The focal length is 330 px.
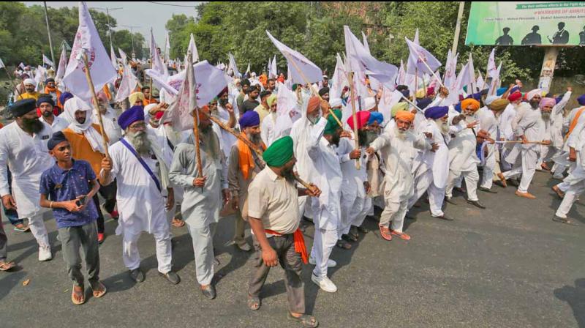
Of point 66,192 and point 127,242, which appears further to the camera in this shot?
point 127,242

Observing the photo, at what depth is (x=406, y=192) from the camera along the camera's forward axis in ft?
15.1

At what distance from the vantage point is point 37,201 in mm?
4004

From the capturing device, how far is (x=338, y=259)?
4.20 m

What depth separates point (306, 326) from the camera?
9.95ft

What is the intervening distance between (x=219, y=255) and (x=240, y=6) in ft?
87.7

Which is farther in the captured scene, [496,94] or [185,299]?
[496,94]

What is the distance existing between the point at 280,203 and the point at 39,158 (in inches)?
127

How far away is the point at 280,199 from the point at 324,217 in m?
0.91

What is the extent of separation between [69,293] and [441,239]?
4.64 m

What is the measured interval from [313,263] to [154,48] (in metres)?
5.87

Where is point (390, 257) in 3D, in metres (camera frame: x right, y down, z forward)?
(1.25, 1.19, 4.26)

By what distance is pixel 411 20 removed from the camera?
1914cm

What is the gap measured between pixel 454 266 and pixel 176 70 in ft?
63.6

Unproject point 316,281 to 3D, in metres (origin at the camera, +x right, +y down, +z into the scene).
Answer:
(0.26, 1.27, 3.61)

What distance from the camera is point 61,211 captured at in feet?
9.84

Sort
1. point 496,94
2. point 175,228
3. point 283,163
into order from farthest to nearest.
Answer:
point 496,94 → point 175,228 → point 283,163

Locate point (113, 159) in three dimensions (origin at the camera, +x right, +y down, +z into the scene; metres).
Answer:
(-1.78, -0.04, 3.31)

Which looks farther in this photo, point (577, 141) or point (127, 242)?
point (577, 141)

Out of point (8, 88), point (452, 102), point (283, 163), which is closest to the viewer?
point (283, 163)

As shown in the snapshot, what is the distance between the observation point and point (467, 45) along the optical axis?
59.1 feet

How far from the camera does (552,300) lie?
3438 mm

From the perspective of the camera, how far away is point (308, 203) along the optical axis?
4.14 metres
